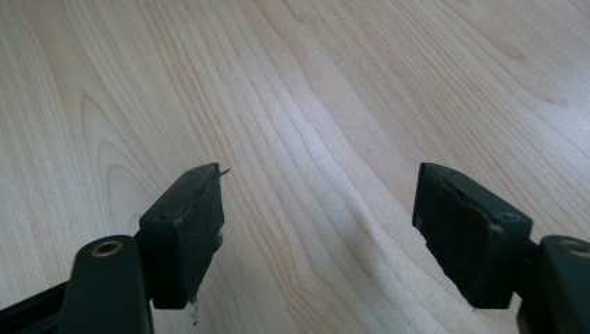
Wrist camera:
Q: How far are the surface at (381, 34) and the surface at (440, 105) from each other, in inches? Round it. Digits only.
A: 2
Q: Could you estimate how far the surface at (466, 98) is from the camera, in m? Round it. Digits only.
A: 0.17
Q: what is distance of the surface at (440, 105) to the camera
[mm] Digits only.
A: 165
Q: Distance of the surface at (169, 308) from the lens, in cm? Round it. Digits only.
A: 7
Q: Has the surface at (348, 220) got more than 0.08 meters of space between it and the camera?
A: yes
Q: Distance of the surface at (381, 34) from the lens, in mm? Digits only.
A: 177
